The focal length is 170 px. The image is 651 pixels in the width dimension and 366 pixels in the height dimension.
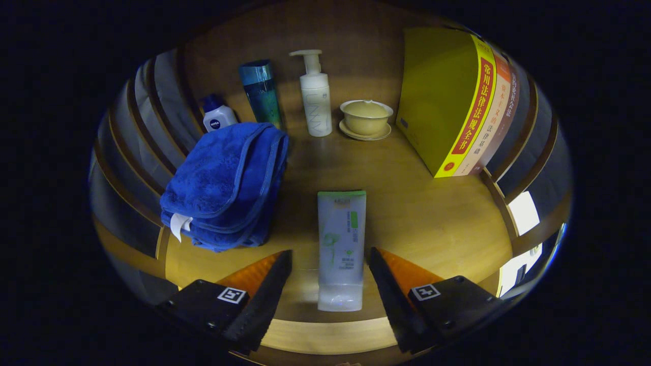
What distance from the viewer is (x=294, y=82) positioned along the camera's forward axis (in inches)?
9.69

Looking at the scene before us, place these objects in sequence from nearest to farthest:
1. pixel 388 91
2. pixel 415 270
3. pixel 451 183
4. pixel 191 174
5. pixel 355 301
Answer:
pixel 415 270 < pixel 355 301 < pixel 191 174 < pixel 451 183 < pixel 388 91

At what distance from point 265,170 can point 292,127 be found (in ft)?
0.73

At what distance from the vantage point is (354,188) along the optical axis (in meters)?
0.23

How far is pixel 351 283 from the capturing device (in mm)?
132

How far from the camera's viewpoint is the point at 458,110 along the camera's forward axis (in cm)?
13.9

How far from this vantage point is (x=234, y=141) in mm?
172

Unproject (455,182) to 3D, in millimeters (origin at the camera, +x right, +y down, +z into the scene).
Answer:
(213, -14, 225)

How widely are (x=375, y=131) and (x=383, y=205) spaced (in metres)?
0.16

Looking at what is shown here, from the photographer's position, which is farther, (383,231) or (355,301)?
(383,231)

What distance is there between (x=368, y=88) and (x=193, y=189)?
35.2cm

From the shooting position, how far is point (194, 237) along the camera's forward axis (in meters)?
0.14

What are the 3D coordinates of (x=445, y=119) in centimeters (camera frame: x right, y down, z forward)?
(16.2, -11.4, 17.2)

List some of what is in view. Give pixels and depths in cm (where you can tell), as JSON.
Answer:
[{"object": "wooden table", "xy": [432, 223], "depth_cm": 18.3}, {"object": "folded blue towel", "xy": [226, 185], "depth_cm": 14.9}, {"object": "small blue-capped bottle", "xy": [217, 116], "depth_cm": 24.4}, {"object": "pale squeeze tube", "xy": [341, 249]}]

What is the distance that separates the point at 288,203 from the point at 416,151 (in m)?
0.25

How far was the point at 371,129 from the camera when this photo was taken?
0.27m

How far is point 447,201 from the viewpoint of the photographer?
203mm

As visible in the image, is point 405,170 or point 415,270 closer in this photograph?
point 415,270
